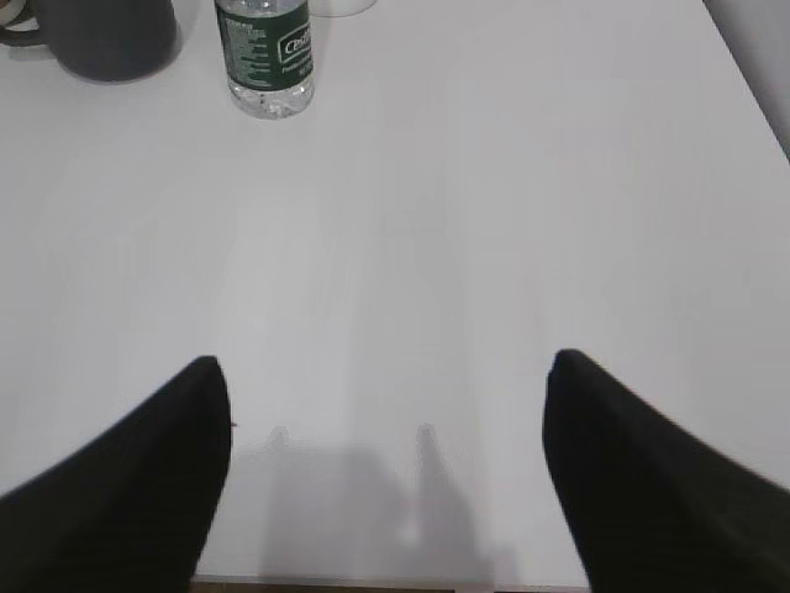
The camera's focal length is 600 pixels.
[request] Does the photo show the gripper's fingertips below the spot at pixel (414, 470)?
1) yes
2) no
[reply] 2
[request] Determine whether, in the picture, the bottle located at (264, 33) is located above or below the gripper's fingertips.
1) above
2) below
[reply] 1
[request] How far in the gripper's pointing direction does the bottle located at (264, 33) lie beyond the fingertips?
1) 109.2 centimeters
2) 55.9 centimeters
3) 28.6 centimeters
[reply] 3
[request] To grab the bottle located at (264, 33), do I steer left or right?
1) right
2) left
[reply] 2
